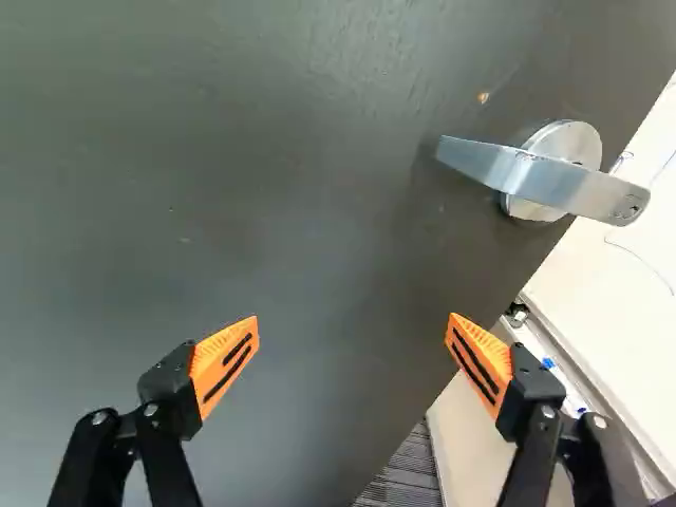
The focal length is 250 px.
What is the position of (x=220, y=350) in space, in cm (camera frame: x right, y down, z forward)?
(-7.0, 4.8, 13.7)

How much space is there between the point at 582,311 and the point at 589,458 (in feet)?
1.881

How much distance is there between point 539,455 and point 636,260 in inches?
22.64

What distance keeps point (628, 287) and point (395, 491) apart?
84.5 cm

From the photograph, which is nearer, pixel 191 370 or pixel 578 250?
pixel 191 370

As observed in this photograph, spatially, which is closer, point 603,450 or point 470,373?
point 603,450

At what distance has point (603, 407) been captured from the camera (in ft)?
1.414

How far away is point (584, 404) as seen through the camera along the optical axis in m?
0.445

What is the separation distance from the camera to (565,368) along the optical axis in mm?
511

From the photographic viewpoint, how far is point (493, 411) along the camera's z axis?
12.5 centimetres

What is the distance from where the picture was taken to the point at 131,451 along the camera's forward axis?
0.333 feet

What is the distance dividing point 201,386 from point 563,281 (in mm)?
721

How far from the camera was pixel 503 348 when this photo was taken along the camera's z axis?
13.7 cm

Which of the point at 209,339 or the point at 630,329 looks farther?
the point at 630,329

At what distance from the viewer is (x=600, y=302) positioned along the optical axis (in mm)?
479

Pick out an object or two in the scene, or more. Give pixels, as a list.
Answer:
- round plate (570, 142)
- handle (575, 189)

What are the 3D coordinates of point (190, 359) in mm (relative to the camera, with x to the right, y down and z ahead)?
(-80, 50, 126)

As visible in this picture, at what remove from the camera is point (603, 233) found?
506 millimetres
